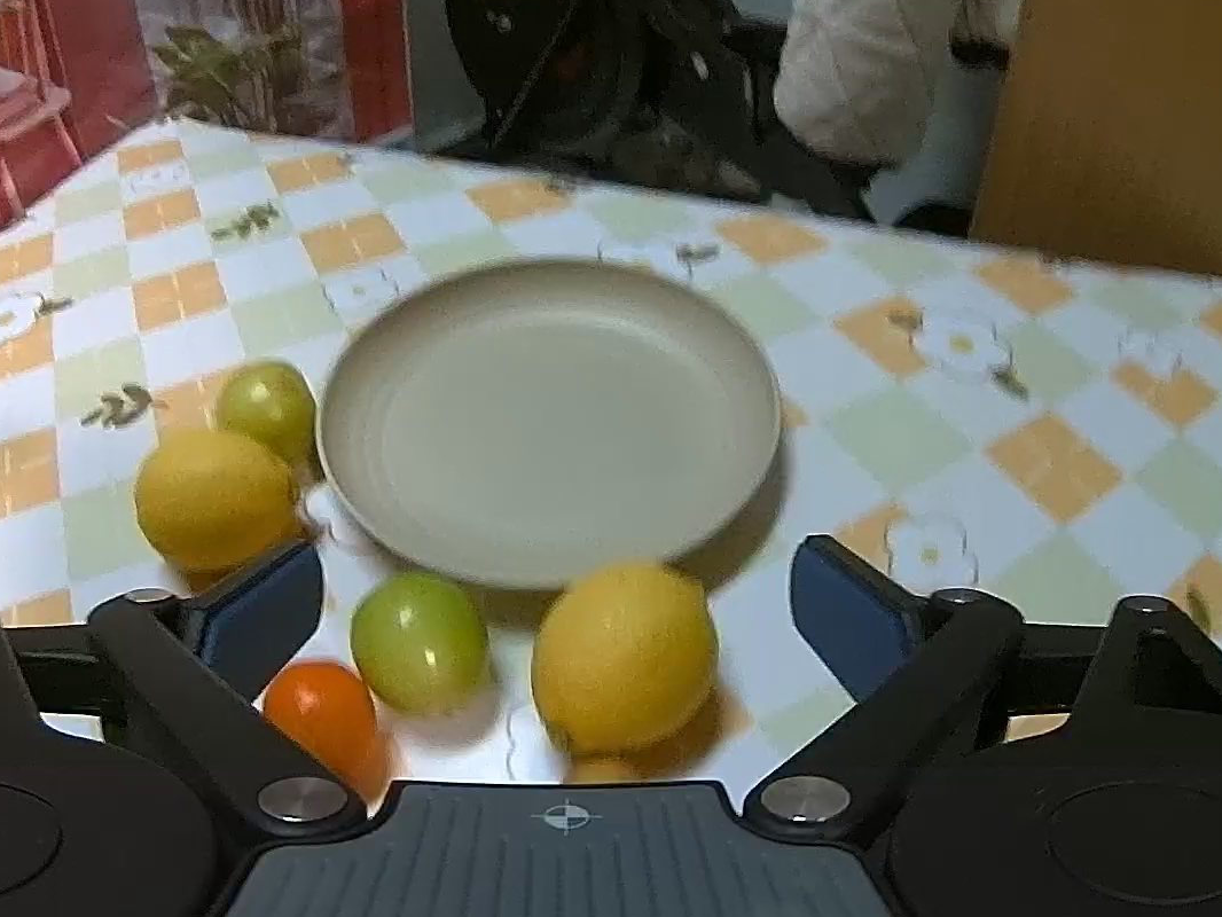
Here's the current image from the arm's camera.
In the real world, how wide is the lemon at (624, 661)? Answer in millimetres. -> 58 millimetres
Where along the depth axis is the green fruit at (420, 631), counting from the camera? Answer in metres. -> 0.264 metres
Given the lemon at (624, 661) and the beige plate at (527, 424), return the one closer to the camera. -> The lemon
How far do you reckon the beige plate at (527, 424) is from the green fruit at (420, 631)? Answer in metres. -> 0.135 metres
